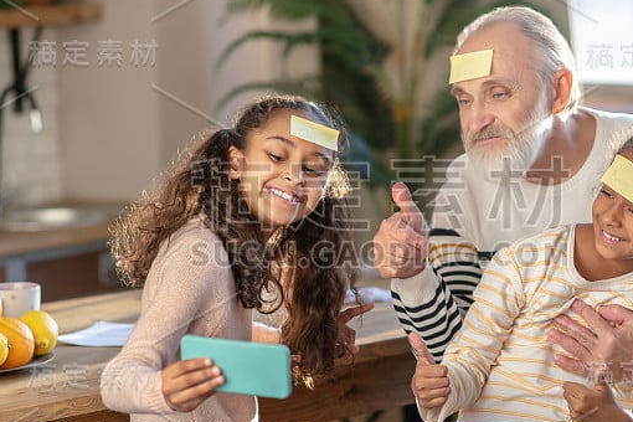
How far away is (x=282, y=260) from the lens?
7.50 feet

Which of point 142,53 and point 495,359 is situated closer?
point 495,359

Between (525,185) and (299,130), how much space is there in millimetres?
618

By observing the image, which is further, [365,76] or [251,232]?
[365,76]

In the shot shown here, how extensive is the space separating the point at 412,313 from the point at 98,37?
2.37m

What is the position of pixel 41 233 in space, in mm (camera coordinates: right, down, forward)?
(-759, 63, 3906)

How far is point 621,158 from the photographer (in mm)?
2137

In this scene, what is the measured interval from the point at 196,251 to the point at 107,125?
8.17 ft

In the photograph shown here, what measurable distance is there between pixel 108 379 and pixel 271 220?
0.38 metres

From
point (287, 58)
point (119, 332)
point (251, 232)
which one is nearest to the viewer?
point (251, 232)

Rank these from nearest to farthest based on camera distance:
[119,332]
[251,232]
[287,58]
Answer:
1. [251,232]
2. [119,332]
3. [287,58]

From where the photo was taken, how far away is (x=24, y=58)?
446 cm

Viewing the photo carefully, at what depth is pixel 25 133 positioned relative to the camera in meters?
4.51

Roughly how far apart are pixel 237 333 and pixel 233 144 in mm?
294

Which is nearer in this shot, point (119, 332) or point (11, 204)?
point (119, 332)

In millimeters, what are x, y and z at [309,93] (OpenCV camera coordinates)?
(-20, -351, 4200)

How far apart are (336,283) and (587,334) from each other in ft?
1.42

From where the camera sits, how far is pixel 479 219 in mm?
2620

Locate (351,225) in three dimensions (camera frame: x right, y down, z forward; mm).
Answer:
(60, 24, 2394)

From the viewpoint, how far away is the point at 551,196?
2551 millimetres

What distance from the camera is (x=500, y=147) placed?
246 centimetres

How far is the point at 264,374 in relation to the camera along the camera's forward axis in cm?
177

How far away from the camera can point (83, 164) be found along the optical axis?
4.55 meters
